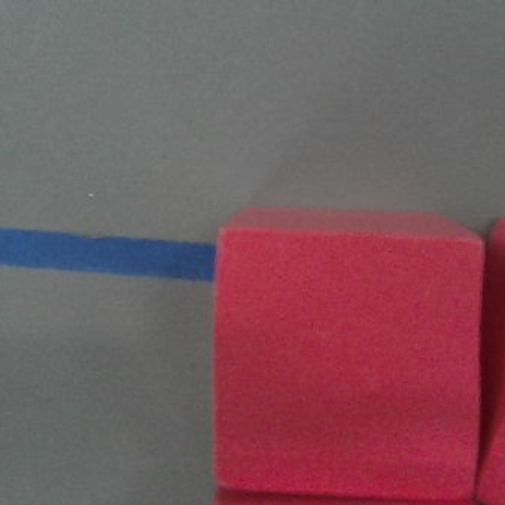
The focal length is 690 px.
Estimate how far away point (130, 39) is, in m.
0.179
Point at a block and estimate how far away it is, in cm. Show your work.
Pixel: (346, 389)
Edges: (215, 350), (477, 357)
Span in the image = sqrt((477 - 215)**2 + (357 - 350)**2) = 262 px
Actual span ~ 5.0 cm
Distance = focal length * actual span / span in the image = 690 * 5.0 / 262 = 13.2 cm
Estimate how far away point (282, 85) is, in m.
0.178
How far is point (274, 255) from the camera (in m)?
0.131
